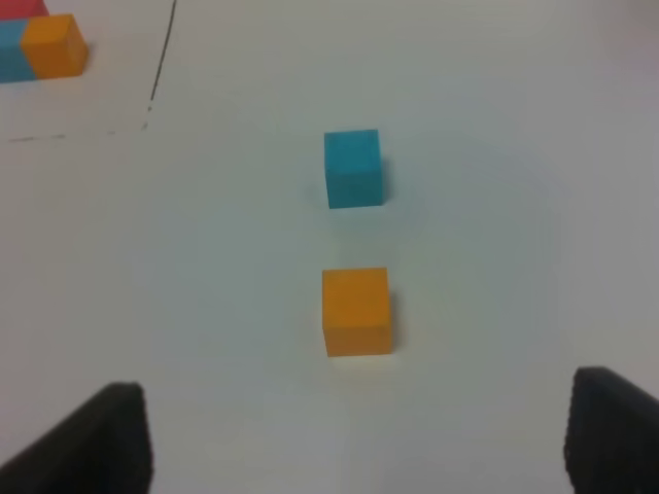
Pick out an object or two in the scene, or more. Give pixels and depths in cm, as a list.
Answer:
- orange cube [357,311]: 36.4 cm
- cyan-blue cube [353,169]: 43.2 cm

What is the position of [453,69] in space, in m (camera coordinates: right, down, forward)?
(0.113, -0.162, 0.556)

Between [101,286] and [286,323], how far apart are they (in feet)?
0.438

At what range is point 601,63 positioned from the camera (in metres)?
0.548

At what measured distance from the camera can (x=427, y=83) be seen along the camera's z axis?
1.791 ft

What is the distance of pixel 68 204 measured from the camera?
0.479m

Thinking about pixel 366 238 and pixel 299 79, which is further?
pixel 299 79

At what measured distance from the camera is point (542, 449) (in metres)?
0.342

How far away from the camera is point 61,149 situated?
51.9cm

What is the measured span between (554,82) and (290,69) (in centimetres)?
23.1

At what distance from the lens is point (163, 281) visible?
429 mm

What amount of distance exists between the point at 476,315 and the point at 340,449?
0.122 metres

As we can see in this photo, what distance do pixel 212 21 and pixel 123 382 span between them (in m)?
0.396

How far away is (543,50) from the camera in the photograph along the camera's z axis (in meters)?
0.565

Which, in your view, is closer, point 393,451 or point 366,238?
point 393,451

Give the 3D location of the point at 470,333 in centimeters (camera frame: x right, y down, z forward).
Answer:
(8.9, 5.2, 38.9)

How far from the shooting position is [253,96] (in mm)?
549

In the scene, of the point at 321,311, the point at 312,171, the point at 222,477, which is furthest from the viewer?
the point at 312,171
